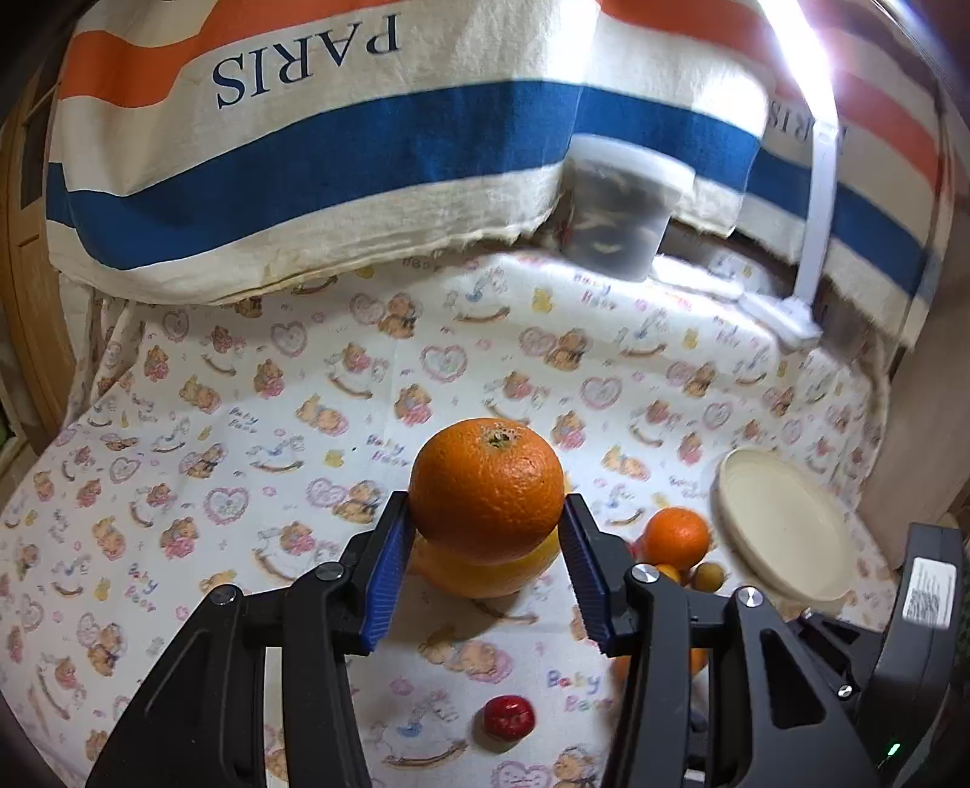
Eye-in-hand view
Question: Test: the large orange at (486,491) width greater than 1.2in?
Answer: yes

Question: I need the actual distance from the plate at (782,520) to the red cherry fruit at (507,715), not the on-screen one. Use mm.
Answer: I get 318mm.

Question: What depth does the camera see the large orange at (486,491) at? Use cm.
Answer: Somewhere near 9.5cm.

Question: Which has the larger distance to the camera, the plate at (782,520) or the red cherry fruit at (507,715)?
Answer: The plate.

